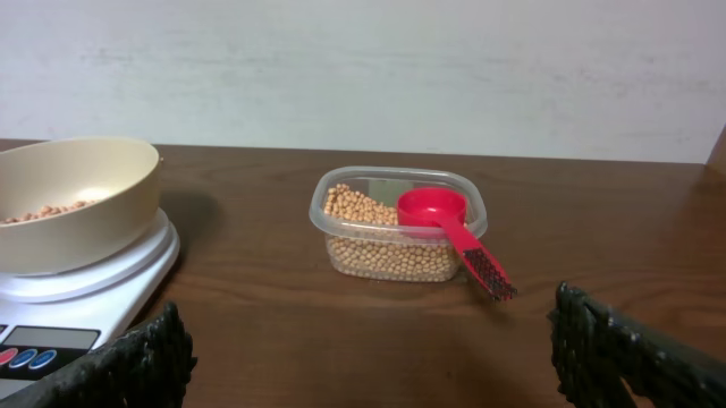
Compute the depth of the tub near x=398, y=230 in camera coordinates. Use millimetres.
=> 302 millimetres from the camera.
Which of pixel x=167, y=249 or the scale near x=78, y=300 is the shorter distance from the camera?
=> That's the scale near x=78, y=300.
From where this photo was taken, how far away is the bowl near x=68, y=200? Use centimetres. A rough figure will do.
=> Roughly 38 centimetres from the viewpoint.
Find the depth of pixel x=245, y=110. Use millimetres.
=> Approximately 594 millimetres.
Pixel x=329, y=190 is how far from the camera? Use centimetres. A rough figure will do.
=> 37 centimetres or so.
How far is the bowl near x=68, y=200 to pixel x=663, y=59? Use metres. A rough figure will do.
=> Estimated: 0.78 metres.
